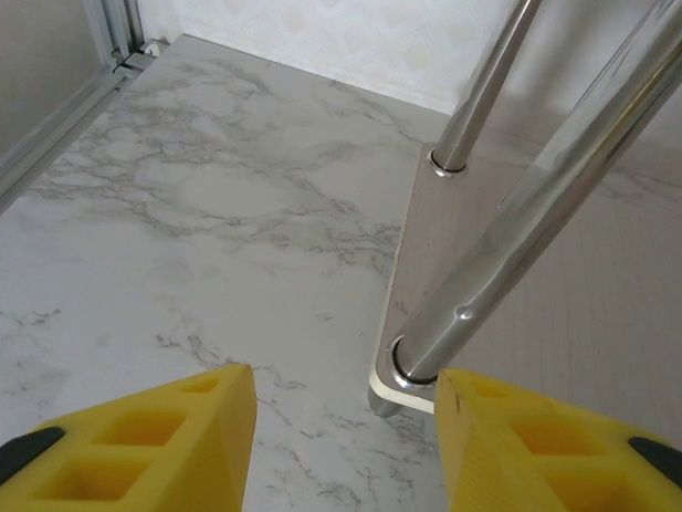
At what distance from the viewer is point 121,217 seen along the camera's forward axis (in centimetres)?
32.0

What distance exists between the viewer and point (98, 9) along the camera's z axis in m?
0.435

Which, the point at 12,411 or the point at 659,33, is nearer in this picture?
the point at 659,33

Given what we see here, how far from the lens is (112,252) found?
30.2cm

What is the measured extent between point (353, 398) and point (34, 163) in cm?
31.5

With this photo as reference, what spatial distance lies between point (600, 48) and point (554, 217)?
0.354 m

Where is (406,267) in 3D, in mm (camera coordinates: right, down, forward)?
(39, 7, 257)

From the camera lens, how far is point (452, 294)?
17.0 centimetres

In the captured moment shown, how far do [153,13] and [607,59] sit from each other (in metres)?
0.456

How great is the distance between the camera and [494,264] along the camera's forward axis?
144 mm

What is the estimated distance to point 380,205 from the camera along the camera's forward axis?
1.221 ft

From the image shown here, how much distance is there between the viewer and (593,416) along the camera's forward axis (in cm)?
7.0

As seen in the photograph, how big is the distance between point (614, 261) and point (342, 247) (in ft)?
0.627

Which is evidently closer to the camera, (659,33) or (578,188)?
(659,33)

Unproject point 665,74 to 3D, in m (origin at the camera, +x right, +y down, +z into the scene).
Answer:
(0.066, -0.037, 0.086)

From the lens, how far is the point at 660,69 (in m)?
0.085

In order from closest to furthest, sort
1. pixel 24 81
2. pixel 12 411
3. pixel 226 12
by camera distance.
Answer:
pixel 12 411, pixel 24 81, pixel 226 12

